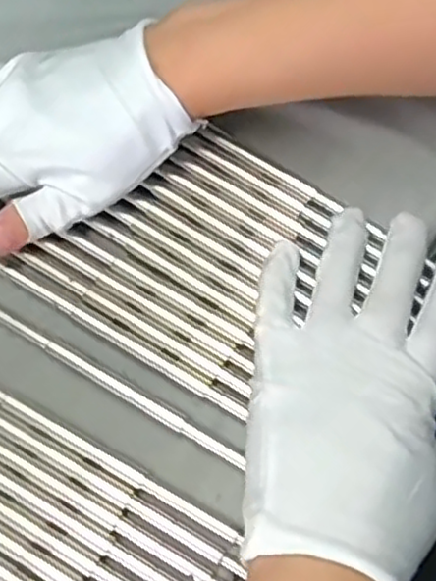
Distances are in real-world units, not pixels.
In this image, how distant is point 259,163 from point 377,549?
190mm

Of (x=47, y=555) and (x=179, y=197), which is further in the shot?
(x=179, y=197)

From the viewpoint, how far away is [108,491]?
0.303 meters

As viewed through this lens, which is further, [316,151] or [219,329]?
[316,151]

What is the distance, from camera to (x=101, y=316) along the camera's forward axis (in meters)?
0.330

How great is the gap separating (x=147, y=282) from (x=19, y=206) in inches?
2.73

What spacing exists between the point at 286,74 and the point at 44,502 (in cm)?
21.7

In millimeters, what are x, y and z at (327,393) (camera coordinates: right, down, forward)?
(44, 41, 286)

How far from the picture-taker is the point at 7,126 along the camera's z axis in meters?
0.329

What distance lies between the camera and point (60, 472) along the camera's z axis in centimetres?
30.6

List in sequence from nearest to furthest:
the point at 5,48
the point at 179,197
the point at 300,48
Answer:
the point at 300,48
the point at 179,197
the point at 5,48

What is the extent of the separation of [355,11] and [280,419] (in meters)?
0.174

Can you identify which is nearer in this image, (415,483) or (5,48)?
(415,483)

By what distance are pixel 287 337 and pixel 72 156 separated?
12.6 centimetres

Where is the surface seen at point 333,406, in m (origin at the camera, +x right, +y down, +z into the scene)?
(0.046, 0.046, 0.282)

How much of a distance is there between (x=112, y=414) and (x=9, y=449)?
0.048m

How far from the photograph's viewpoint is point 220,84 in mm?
321

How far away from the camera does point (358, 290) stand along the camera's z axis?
332mm

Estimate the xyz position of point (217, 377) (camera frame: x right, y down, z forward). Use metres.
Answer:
(0.000, 0.039, 0.320)

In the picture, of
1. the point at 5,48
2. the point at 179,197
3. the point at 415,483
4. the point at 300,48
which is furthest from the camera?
the point at 5,48

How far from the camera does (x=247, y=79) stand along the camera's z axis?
321mm

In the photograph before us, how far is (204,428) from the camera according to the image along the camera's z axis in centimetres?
31.6

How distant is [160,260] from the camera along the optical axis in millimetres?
340
